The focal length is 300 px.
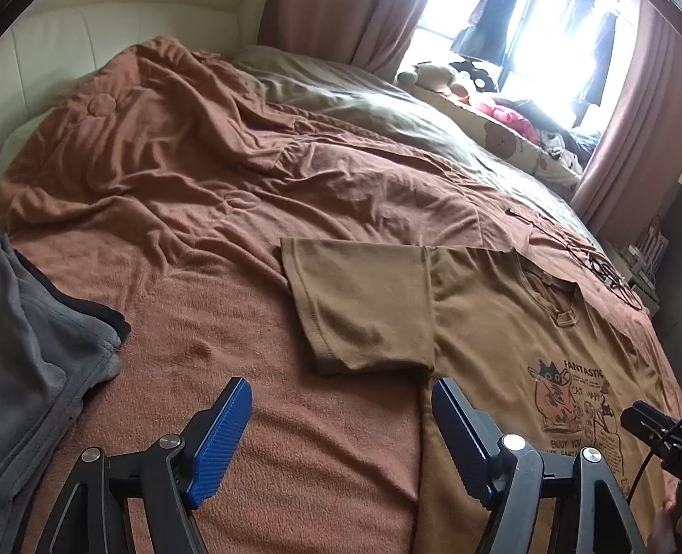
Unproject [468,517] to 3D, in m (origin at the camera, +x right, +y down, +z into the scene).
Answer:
(0.098, 0.178, 0.156)

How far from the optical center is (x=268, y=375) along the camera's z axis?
226 millimetres

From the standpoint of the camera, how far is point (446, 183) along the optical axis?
648 mm

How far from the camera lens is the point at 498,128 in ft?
4.24

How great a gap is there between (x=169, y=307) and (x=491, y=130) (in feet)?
5.36

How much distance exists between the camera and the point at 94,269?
0.25 m

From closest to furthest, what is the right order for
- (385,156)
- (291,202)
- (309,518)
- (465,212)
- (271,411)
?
(309,518) < (271,411) < (291,202) < (465,212) < (385,156)

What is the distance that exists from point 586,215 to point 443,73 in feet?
3.67

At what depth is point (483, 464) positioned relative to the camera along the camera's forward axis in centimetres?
6.4

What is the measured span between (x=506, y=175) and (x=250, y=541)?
1.29m

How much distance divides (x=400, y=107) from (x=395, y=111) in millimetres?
82

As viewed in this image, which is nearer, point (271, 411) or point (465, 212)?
point (271, 411)

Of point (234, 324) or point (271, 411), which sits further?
point (234, 324)

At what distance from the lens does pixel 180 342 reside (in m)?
0.22

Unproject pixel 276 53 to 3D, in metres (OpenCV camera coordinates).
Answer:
(-0.247, -0.883, 0.917)

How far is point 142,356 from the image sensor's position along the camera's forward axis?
0.20m

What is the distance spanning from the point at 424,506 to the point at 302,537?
89mm

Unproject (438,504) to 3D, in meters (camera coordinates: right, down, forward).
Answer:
(0.072, 0.162, 0.163)

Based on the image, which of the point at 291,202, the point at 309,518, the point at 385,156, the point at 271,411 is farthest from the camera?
the point at 385,156

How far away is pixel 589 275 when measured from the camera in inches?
23.66

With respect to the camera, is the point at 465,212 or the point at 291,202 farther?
the point at 465,212

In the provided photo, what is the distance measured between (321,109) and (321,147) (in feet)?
0.87

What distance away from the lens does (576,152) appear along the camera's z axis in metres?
1.37
